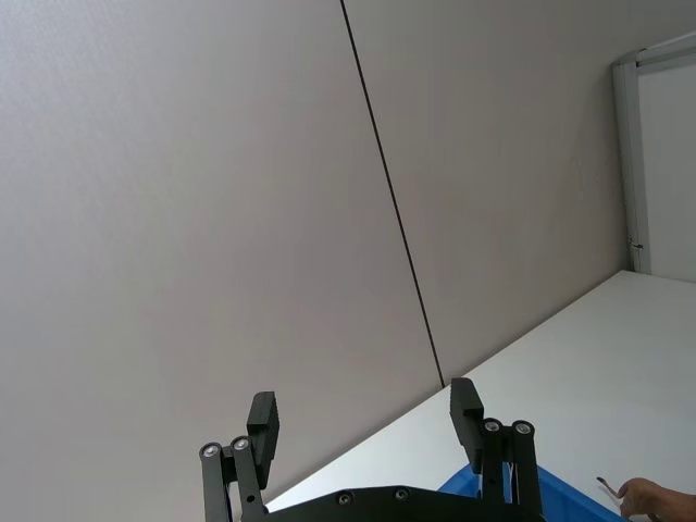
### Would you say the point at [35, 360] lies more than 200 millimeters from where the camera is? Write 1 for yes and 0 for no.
1

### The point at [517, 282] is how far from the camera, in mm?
654 millimeters

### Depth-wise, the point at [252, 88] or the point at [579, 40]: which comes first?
the point at [252, 88]

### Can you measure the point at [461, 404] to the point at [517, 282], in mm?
533 millimeters

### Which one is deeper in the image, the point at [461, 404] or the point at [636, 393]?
the point at [636, 393]

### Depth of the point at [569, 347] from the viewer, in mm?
608 millimeters

